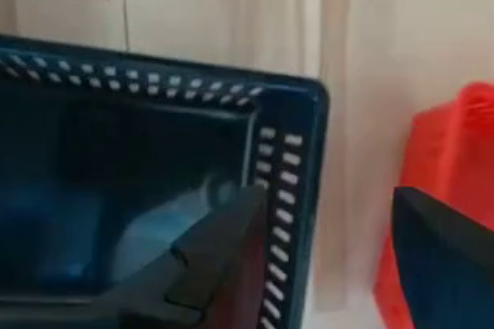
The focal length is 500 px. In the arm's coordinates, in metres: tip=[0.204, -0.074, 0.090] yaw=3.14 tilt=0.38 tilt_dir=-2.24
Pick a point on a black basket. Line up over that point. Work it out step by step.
Black basket: pixel (13, 159)
Going straight down, the gripper lands at: (268, 162)
Offset right in the picture ≈ -0.096 m
Offset up in the picture ≈ 0.001 m
Picture right, in the arm's axes = (cos(yaw), sin(yaw)) = (cos(3.14), sin(3.14)) = (-1.000, 0.002)
Picture up, in the arm's axes = (-sin(yaw), cos(yaw)) = (-0.002, -1.000)
Move = offset right × picture right + offset up × picture up = -0.096 × (-1.000, 0.002) + 0.001 × (-0.002, -1.000) = (0.096, -0.001) m
Target = tip + move = (0.204, -0.074) + (0.096, -0.001) = (0.300, -0.075) m
Distance to move = √(0.096² + (-0.001)²) = 0.096 m
Already lined up (within 0.02 m)? 0.096 ≥ 0.02, so no
